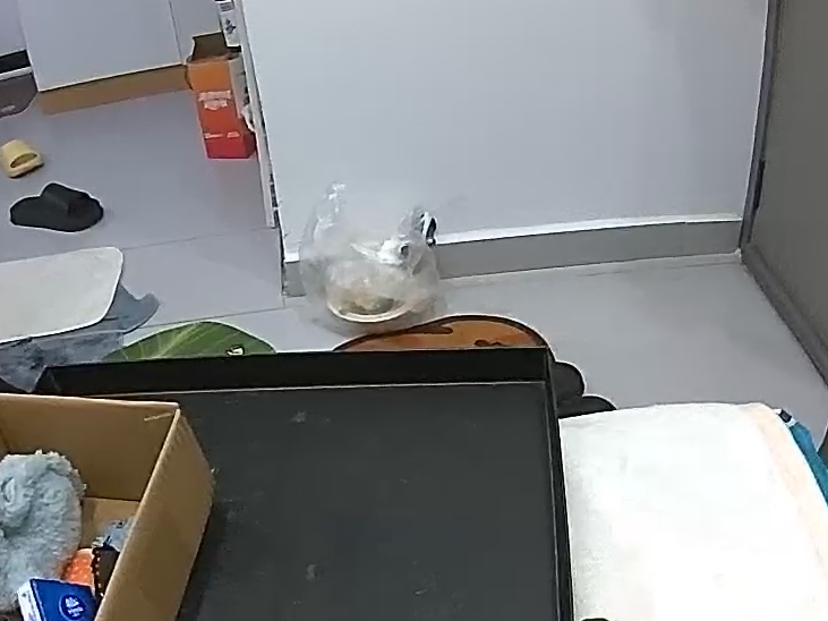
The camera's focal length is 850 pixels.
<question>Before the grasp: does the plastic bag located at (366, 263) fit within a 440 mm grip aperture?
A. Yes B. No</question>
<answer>A</answer>
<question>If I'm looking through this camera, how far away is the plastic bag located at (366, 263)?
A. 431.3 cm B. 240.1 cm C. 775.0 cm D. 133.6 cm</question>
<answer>D</answer>
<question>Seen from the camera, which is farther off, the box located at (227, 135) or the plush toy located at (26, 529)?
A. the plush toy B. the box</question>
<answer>B</answer>
